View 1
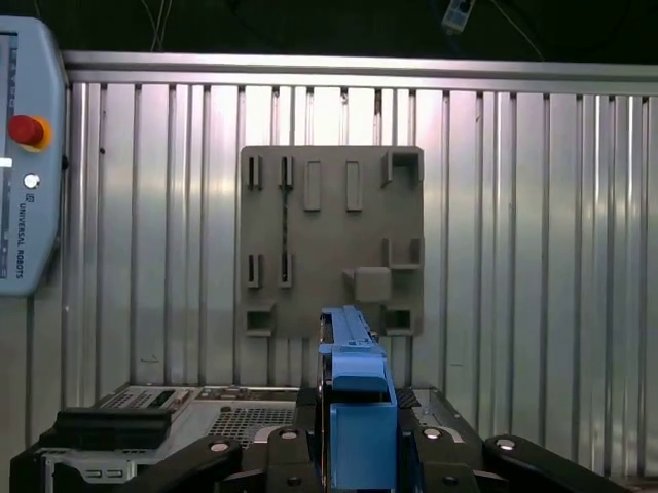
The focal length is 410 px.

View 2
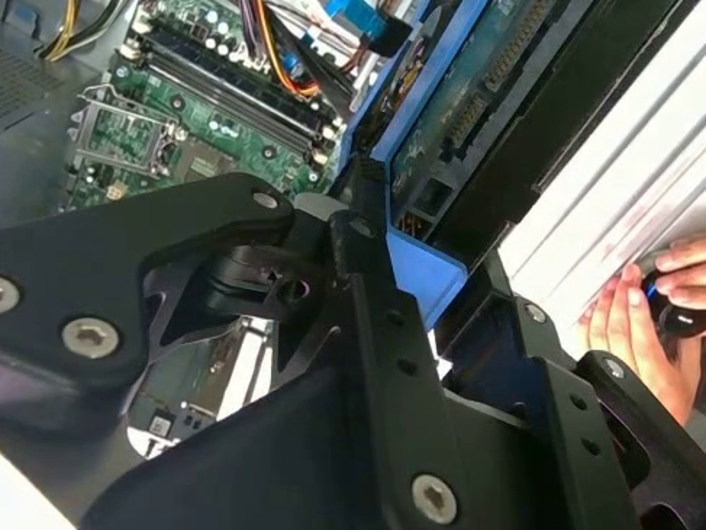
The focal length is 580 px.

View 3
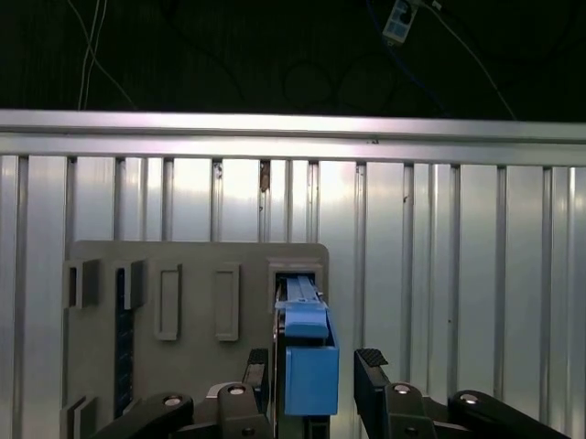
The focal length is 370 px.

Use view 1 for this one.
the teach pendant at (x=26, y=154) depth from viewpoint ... 427 mm
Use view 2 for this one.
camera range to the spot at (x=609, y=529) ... 70 mm
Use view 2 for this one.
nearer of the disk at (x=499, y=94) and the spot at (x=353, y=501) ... The spot at (x=353, y=501)
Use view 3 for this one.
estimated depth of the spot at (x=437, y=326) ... 304 mm
